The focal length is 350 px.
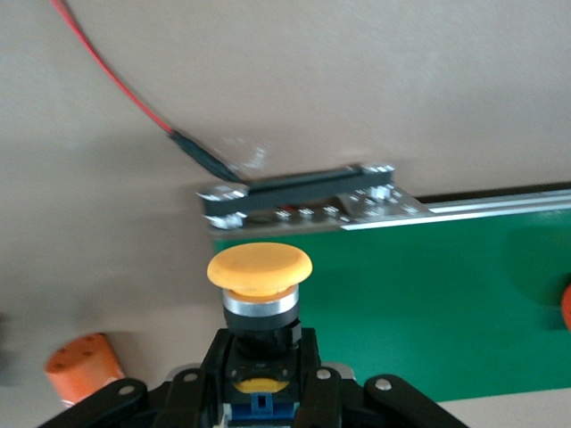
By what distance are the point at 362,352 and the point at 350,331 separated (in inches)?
0.81

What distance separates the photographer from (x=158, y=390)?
117 millimetres

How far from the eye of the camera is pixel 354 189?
224mm

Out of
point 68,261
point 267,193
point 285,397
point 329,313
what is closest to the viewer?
point 285,397

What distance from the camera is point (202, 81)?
0.770ft

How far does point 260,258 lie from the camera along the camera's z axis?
0.444 feet

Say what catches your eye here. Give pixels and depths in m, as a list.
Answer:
- orange-yellow-capped button [260, 266]: 0.129 m

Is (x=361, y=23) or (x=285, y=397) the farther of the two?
(x=361, y=23)

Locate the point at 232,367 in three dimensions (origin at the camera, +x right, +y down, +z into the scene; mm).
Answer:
(-21, 55, 127)

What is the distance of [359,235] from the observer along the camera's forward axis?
20.7 cm

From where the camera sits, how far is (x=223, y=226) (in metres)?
0.205

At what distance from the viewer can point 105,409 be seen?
0.099 metres

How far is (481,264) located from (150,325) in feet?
0.877

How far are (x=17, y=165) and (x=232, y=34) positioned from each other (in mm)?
181

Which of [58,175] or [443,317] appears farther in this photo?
[58,175]

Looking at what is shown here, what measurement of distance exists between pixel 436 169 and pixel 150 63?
0.220m

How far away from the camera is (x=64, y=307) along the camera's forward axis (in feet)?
0.958

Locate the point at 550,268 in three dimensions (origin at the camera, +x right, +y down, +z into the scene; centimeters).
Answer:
(17.1, 3.3, 22.3)
